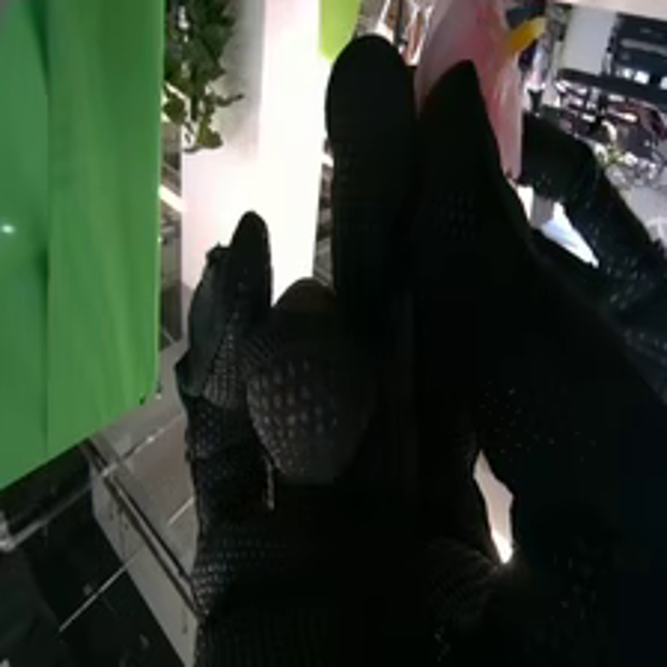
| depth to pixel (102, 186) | 1.1 m |
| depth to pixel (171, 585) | 2.2 m |
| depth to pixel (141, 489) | 2.4 m |
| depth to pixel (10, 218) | 1.0 m |
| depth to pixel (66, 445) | 1.2 m |
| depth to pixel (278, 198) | 2.6 m |
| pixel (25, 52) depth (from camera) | 0.9 m |
